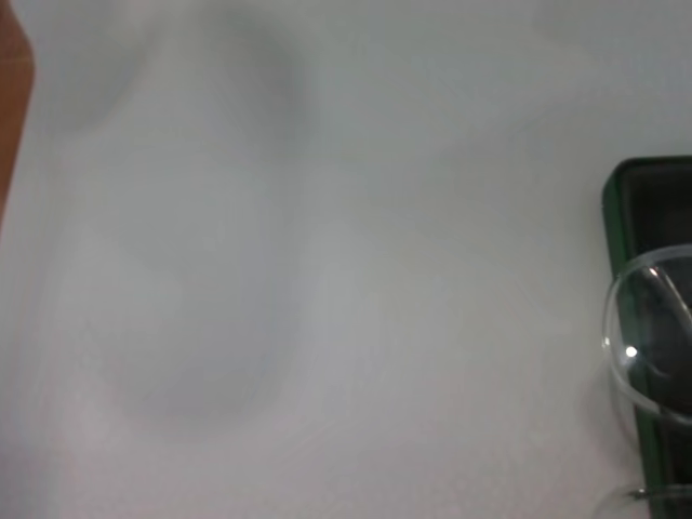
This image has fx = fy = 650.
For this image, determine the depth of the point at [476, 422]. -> Approx. 21.9 cm
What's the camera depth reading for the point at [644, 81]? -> Approx. 26.2 cm
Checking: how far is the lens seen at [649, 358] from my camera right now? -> Approx. 21.0 cm
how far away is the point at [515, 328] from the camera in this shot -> Approx. 23.0 cm
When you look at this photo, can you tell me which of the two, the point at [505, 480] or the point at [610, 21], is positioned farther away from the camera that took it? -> The point at [610, 21]
